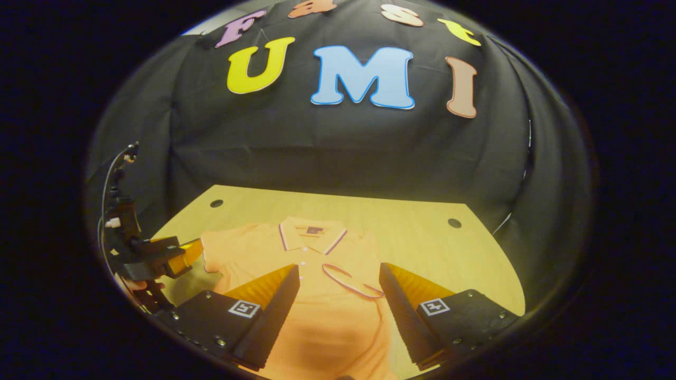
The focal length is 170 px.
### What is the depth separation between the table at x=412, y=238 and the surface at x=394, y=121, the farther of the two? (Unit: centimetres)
7.6cm

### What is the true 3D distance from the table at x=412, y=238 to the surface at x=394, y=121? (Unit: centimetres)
39.6cm

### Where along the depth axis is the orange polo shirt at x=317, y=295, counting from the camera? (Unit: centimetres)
24.2cm

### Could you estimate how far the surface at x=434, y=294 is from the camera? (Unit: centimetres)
7.9cm

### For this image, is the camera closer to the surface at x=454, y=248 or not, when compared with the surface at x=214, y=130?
yes

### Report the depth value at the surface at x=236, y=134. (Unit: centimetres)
49.6cm

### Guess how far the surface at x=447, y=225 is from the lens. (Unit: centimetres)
43.2cm

